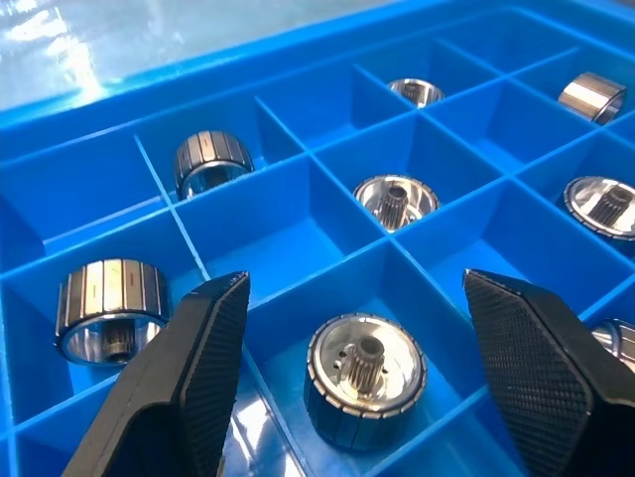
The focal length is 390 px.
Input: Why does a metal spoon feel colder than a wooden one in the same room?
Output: Metal conducts heat away from your hand faster than wood does.
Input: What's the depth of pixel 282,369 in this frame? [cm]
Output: approx. 13cm
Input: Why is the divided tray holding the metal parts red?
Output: It isn't red; it's blue.
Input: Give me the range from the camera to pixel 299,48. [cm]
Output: approx. 17cm
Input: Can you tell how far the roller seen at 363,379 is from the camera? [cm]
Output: approx. 10cm
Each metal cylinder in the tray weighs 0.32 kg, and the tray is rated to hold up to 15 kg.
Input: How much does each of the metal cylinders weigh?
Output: Each metal cylinder weighs 0.32 kg.
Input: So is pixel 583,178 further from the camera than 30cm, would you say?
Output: no
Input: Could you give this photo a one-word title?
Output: Compartments
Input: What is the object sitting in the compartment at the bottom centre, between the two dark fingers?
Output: A metal cylinder with a central toothed shaft
